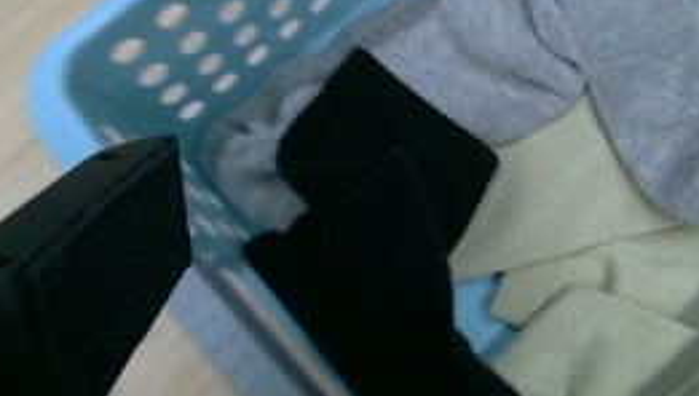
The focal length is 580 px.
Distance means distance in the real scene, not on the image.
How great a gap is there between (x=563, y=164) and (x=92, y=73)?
0.510ft

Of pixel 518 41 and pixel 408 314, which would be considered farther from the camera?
pixel 518 41

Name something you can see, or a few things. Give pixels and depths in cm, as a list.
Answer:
- black sock [384, 255]: 13.5 cm

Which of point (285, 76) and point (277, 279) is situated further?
point (285, 76)

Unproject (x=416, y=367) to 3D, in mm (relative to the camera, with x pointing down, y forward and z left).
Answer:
(41, 142, -16)

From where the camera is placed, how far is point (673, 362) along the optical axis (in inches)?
7.32

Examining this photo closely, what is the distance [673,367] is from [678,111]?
89 millimetres

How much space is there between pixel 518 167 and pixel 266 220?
0.09 meters

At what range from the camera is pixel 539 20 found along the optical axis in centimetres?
21.2

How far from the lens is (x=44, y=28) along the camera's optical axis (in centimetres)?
24.4

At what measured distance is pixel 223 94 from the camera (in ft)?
0.69

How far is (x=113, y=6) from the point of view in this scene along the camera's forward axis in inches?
5.99

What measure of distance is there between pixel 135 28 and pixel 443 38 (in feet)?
0.37

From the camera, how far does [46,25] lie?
9.63 inches

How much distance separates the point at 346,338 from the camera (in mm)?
148

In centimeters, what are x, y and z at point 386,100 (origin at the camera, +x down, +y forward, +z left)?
(-3.1, 18.3, -1.2)

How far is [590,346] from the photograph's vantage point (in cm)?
19.2
